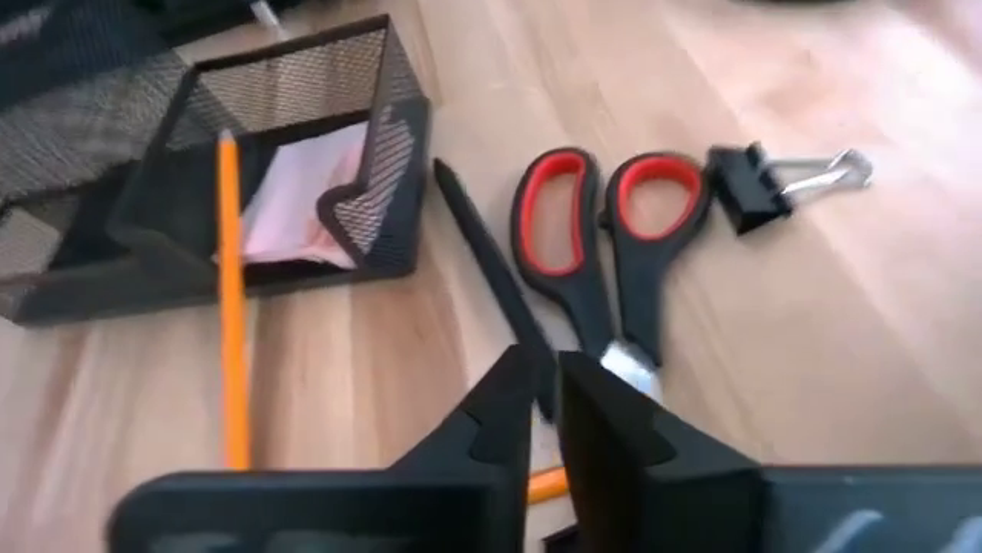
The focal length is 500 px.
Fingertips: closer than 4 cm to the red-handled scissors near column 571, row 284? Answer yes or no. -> No
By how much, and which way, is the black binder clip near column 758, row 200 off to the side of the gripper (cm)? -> Just about 8.0 cm right.
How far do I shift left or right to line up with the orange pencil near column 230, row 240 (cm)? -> It comes to 12.1 cm left.
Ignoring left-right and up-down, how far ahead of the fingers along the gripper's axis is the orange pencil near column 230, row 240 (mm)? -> Roughly 98 mm ahead of the tips.
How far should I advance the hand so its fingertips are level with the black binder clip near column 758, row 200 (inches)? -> 3.1 in or so.
